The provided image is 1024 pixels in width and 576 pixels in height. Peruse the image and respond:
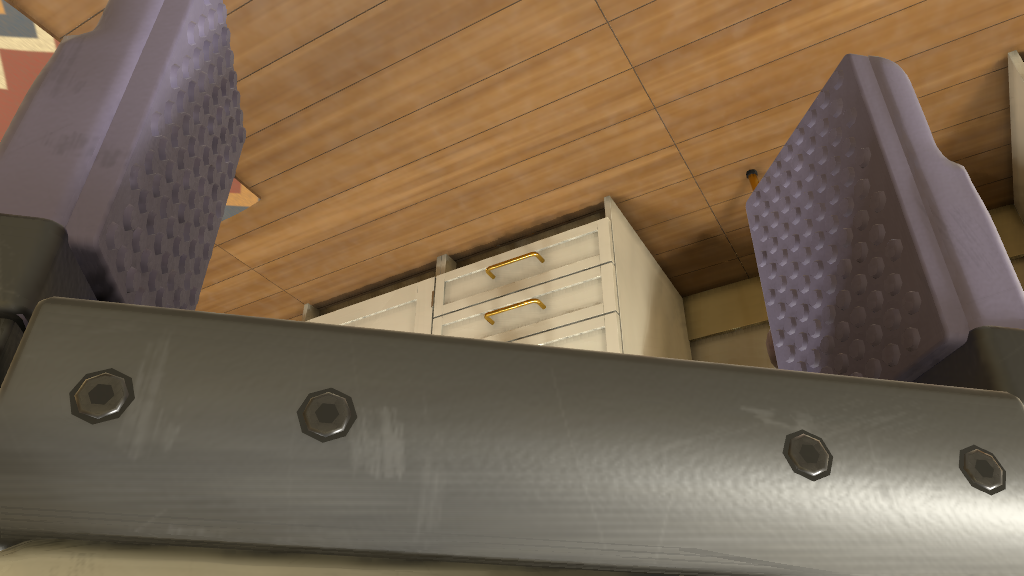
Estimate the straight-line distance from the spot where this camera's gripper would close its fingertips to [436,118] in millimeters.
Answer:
1570

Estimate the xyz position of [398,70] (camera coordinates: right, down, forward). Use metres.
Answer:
(-0.232, -0.445, 1.543)

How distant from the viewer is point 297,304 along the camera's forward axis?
2275 mm

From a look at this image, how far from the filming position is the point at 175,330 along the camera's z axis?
0.065 metres

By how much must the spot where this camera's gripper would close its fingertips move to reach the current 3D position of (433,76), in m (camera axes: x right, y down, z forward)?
(-0.164, -0.404, 1.428)

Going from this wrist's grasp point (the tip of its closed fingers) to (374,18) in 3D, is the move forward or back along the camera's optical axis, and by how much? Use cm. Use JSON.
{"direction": "forward", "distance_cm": 131.3}

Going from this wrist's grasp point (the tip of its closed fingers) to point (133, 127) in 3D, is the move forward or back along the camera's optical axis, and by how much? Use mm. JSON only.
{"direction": "back", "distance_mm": 42}

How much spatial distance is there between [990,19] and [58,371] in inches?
68.88

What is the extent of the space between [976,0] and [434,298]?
1.330 meters

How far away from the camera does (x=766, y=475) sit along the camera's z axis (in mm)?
67

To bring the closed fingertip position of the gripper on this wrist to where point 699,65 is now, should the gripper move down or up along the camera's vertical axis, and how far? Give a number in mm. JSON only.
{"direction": "up", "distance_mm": 419}

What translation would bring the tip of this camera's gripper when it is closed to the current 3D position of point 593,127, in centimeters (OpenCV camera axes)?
(17.8, -32.3, 154.5)

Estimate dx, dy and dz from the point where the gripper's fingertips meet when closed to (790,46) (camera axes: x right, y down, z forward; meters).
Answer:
(0.548, -0.445, 1.363)

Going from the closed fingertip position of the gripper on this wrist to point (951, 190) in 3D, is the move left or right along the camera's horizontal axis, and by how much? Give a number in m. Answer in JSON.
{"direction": "right", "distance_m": 0.058}

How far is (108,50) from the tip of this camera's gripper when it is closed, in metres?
0.063

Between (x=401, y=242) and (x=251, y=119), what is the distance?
520 millimetres

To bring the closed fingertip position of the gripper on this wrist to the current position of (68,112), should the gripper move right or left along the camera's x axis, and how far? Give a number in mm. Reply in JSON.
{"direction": "left", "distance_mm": 51}

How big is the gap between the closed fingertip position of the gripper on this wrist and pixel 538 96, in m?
1.519

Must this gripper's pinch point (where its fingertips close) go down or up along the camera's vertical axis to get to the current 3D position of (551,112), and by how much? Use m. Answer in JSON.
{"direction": "up", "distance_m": 0.348}

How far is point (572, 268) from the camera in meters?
1.774
